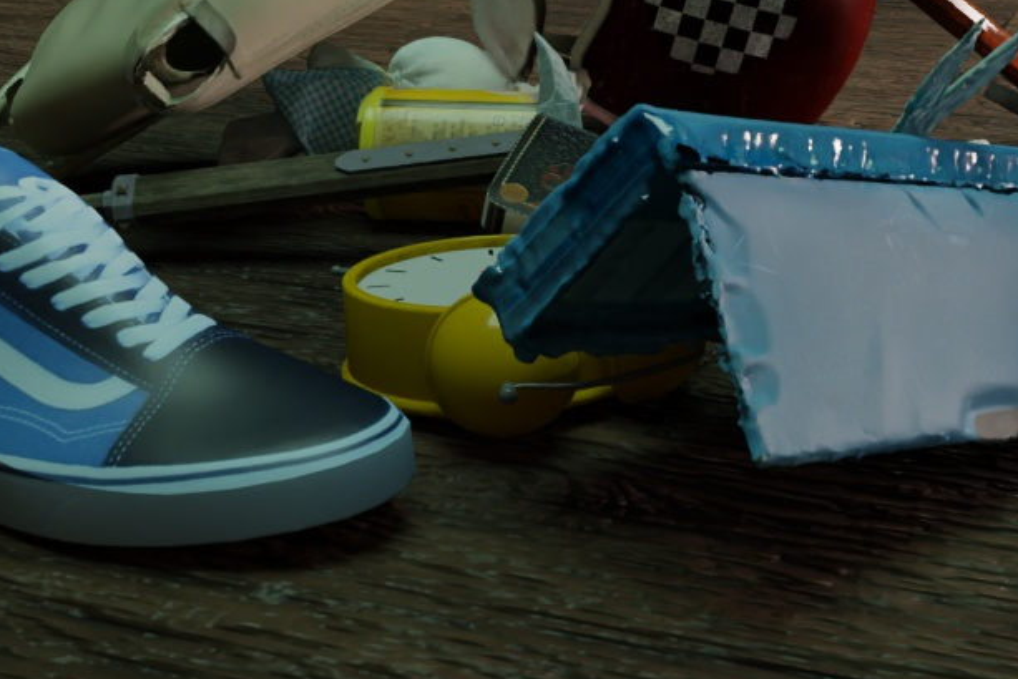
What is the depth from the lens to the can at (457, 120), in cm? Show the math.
Edges: (357, 112), (536, 112)
Physical size parallel to the image plane ≈ 8.9 cm
Apparent size = 536 − 357 = 179 px
Focal length ≈ 1520 px
Depth = focal length × physical size ÷ apparent size = 1520 × 8.9 ÷ 179 = 75.6 cm
